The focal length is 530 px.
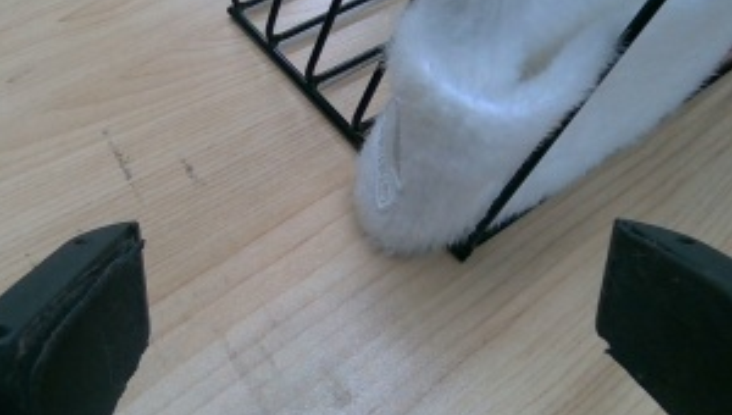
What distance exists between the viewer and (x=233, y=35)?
23.7 centimetres

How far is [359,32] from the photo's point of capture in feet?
0.788

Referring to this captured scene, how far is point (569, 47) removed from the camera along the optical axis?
5.08 inches

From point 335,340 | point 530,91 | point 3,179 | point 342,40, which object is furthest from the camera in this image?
point 342,40

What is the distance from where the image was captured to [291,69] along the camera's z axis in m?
0.221

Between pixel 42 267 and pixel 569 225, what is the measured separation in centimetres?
16.6

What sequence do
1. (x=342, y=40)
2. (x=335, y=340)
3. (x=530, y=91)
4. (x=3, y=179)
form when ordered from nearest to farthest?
(x=530, y=91) → (x=335, y=340) → (x=3, y=179) → (x=342, y=40)

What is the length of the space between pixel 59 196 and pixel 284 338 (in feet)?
0.333

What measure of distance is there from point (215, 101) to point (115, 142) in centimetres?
4.3

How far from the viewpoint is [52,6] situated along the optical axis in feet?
0.801

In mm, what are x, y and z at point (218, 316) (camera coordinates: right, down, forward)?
(-47, 35, 165)

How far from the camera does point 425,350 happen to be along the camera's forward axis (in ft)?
0.535

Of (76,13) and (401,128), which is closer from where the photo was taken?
(401,128)

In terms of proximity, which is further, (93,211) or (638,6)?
(93,211)

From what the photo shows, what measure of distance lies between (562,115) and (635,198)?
0.084m

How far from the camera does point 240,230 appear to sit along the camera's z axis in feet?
0.597

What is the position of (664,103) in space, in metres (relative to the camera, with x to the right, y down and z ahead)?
(0.106, -0.037, 0.200)

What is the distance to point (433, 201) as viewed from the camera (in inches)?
5.95

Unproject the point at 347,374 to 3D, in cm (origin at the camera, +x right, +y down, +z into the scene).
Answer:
(-0.6, 5.0, 15.8)

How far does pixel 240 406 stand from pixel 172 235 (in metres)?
0.064

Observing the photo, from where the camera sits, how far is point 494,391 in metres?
0.158

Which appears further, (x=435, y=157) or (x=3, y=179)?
(x=3, y=179)

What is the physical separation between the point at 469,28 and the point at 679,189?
0.125m
